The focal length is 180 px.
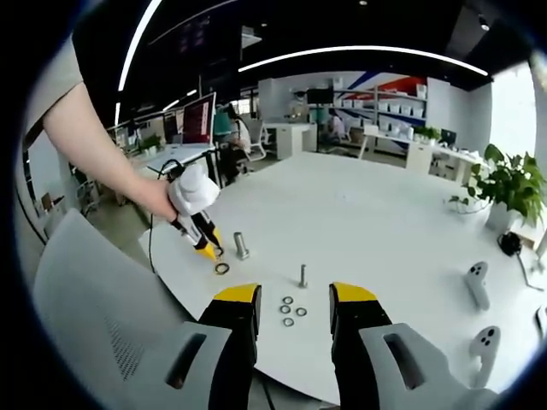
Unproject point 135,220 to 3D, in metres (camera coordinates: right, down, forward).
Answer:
(-2.159, 0.229, 1.881)

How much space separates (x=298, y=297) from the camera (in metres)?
0.293

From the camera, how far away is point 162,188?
9.99 inches

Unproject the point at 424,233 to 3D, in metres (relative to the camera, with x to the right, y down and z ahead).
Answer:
(0.397, 0.084, 0.413)

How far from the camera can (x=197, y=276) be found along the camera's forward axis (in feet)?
1.096

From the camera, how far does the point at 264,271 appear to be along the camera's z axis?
0.352m

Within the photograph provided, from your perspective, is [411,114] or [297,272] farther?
[411,114]

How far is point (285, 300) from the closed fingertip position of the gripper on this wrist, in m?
0.199

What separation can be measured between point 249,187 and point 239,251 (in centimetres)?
40.2

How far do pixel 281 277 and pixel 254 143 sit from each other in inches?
101.72

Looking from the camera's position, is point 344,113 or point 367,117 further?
point 344,113

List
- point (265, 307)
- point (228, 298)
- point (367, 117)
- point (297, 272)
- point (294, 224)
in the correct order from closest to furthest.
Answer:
point (228, 298), point (265, 307), point (297, 272), point (294, 224), point (367, 117)

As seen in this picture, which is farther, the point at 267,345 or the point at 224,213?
the point at 224,213

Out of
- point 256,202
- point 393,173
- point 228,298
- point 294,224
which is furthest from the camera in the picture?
point 393,173

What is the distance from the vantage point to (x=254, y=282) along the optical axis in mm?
327

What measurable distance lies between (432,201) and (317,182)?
1.673ft

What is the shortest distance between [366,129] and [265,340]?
2.981 metres

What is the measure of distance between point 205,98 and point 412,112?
5294 mm

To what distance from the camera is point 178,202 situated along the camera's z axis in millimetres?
254

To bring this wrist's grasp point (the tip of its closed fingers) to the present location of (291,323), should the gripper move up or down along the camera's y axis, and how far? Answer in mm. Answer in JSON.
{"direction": "down", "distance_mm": 137}

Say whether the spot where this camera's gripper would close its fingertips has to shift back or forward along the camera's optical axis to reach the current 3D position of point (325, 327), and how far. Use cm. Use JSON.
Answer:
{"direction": "forward", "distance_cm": 10.8}

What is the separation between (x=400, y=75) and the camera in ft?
11.232

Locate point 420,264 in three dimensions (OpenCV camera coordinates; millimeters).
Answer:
(306, 138, 321)

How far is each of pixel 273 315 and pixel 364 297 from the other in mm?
233

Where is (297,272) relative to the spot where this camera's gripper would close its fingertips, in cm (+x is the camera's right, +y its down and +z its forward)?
(0.9, 8.1, 22.1)

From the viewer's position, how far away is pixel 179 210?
0.862 ft

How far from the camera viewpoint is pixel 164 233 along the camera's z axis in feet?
1.531
